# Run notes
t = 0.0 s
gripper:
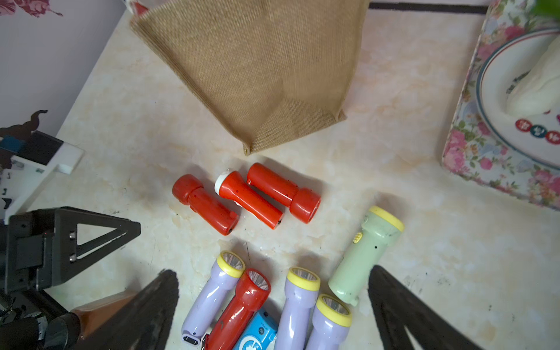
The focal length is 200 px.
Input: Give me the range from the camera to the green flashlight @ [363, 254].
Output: 256mm
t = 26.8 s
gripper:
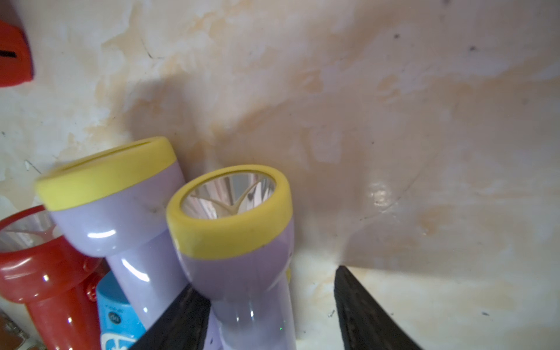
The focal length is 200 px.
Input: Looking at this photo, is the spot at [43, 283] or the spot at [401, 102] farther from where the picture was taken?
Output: the spot at [43, 283]
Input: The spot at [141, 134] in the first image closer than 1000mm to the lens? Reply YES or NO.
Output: YES
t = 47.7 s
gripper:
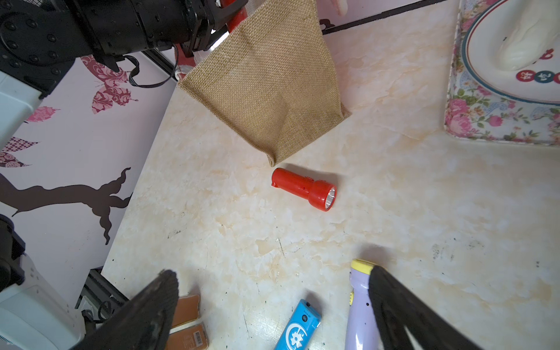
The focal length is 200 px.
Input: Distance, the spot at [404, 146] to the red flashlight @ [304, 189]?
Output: 176mm
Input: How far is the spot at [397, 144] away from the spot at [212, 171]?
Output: 419mm
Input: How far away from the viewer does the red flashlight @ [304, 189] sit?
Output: 342mm
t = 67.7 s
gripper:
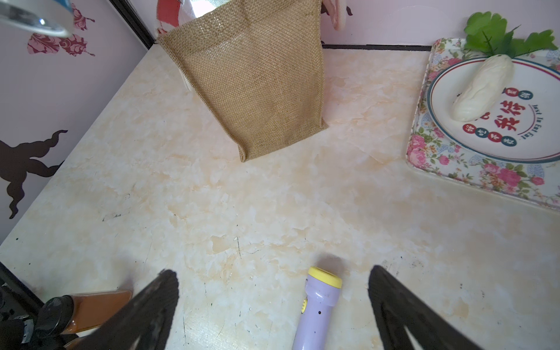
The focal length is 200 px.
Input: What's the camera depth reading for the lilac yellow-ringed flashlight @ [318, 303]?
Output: 253mm
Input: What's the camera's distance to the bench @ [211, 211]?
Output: 383mm
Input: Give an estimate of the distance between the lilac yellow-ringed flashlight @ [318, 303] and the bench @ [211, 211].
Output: 236mm
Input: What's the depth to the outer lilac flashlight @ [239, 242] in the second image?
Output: 59mm
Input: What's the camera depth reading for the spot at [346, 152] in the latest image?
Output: 370mm
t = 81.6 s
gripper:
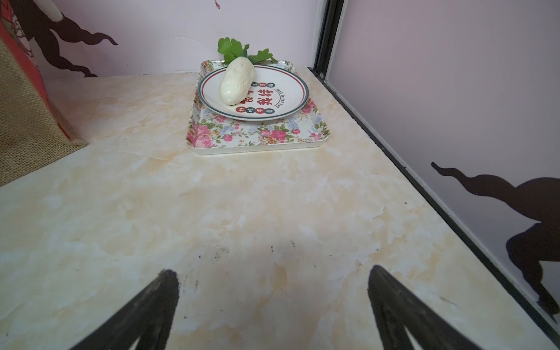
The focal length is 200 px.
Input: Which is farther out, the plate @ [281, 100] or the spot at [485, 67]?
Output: the plate @ [281, 100]
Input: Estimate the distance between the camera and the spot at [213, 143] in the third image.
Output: 555mm
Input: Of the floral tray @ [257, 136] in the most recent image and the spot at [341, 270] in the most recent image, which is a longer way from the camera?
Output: the floral tray @ [257, 136] in the most recent image
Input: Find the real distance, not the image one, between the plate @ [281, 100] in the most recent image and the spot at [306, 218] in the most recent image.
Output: 233mm
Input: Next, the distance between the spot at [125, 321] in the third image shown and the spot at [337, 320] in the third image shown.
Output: 313mm
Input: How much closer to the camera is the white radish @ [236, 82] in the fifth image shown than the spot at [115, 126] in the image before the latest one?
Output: 233mm
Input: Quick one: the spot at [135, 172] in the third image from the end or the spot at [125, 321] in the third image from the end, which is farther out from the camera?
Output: the spot at [135, 172] in the third image from the end
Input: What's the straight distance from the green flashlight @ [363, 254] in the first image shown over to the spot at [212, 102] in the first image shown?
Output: 262mm
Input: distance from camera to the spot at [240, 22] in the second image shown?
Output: 79mm
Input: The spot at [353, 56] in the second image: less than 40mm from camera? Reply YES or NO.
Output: NO
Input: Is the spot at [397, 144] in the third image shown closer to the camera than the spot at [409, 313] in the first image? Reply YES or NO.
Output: NO
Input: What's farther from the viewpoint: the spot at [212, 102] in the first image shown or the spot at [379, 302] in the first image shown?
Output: the spot at [212, 102] in the first image shown
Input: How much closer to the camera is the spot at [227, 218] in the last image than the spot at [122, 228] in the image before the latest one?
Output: 194mm
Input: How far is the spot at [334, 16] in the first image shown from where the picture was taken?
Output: 176mm
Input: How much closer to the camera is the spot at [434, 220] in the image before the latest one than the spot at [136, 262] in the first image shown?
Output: 71mm
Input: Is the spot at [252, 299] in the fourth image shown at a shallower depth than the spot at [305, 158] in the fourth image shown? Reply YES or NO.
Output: YES
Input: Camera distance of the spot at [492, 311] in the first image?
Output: 241mm
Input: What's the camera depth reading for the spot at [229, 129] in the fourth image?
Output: 338mm
